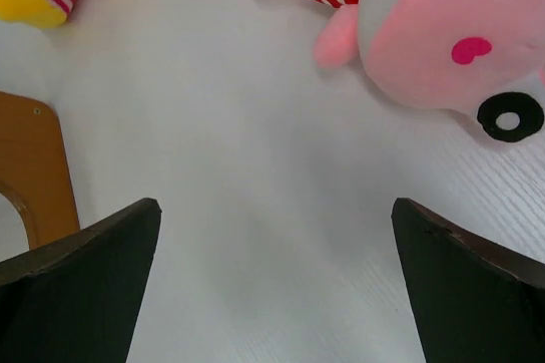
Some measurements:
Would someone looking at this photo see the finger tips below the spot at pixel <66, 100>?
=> yes
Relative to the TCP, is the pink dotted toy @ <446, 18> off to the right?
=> yes
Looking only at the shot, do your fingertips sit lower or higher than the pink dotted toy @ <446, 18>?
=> lower
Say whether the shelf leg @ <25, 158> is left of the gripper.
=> yes
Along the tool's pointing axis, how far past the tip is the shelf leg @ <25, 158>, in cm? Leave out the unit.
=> 12.2
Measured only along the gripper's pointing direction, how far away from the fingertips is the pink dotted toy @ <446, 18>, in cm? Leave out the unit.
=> 6.4
